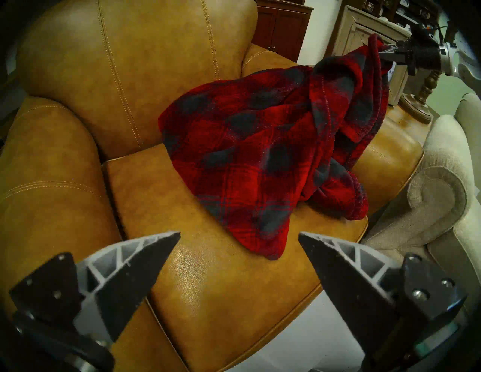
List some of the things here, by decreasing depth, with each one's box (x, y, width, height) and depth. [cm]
1. dark red wooden cabinet: [252, 0, 61, 62]; 131.3 cm
2. wooden side table: [384, 105, 55, 41]; 63.6 cm
3. beige wooden cabinet: [332, 6, 79, 100]; 54.3 cm
4. brown leather armchair: [0, 0, 422, 372]; 32.0 cm

